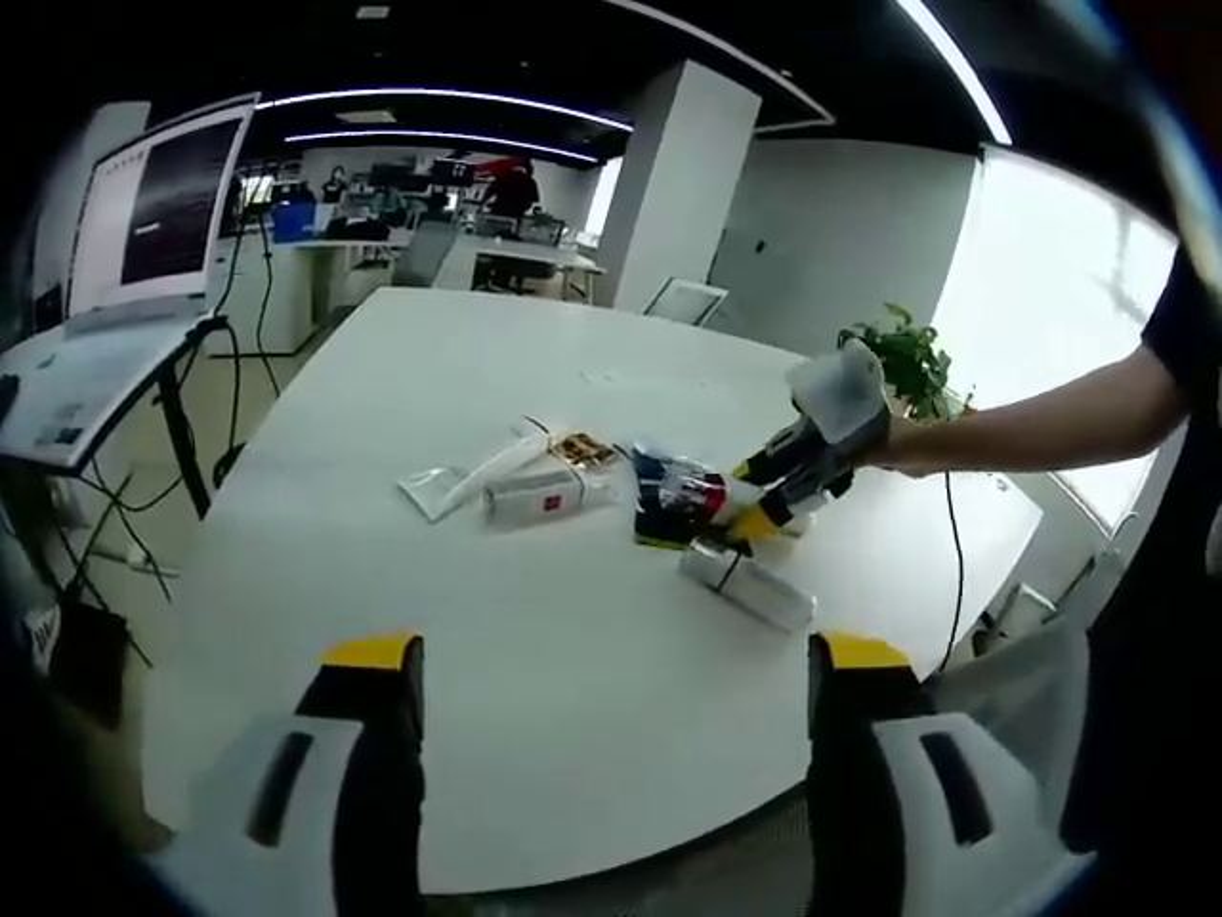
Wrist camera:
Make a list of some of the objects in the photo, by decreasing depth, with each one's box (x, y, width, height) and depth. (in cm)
- office chair: [474, 252, 84, 44]; 318.9 cm
- office chair: [390, 222, 68, 66]; 172.0 cm
- office chair: [643, 277, 84, 50]; 138.2 cm
- green potted plant: [838, 302, 113, 118]; 84.8 cm
- white cylindrical bottle: [680, 539, 135, 93]; 30.6 cm

